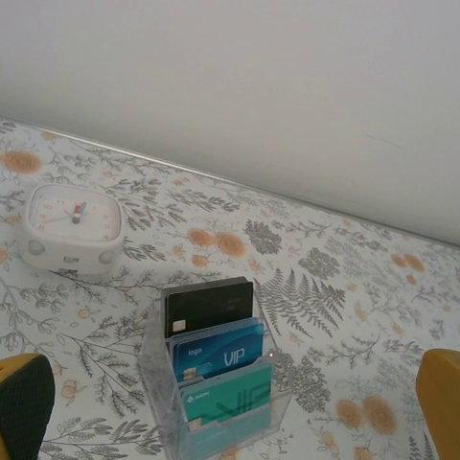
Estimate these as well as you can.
Input: Is the card holder at (x=186, y=441) farther than 500 millimeters from the gripper's fingertips by straight-line distance?
1) Yes
2) No
Output: 2)
Input: Which sideways direction should the gripper take to line up with the black card at (x=195, y=307)?
1) left
2) right
Output: 1)
Input: Does forward motion of 300 millimeters put the gripper's fingertips on the far side of the point level with the blue card at (x=212, y=352)?
1) Yes
2) No
Output: 1)
Input: From the blue card at (x=212, y=352), is the gripper toward the left or right edge of the image?
1) right
2) left
Output: 1)
Input: In the image, does the black card at (x=195, y=307) appear up or down from the card holder at (x=186, y=441)?
1) up
2) down
Output: 1)
